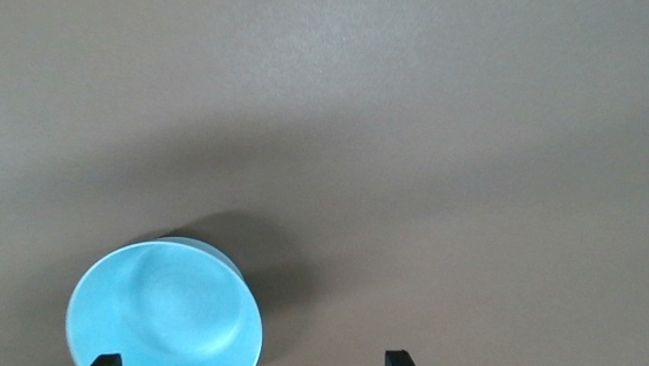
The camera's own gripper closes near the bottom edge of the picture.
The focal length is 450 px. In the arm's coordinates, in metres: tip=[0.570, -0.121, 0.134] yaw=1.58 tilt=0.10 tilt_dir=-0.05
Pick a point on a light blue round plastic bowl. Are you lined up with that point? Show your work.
Light blue round plastic bowl: pixel (168, 304)
Where the gripper would land: (267, 239)
Gap right in the image ≈ -0.073 m
Gap up in the image ≈ -0.047 m
Image right, in the arm's axes = (cos(yaw), sin(yaw)) = (cos(1.58), sin(1.58)) = (-0.009, 1.000)
Image up, in the arm's axes = (-sin(yaw), cos(yaw)) = (-1.000, -0.009)
Move = gap right * image right + gap up * image up = -0.073 * (-0.009, 1.000) + (-0.047) * (-1.000, -0.009) = (0.048, -0.073) m
Target = tip + move = (0.570, -0.121) + (0.048, -0.073) = (0.618, -0.194) m
Distance to move = sqrt(0.048^2 + (-0.073)^2) = 0.087 m
Lined up (within 0.02 m)? 0.087 >= 0.02, so no
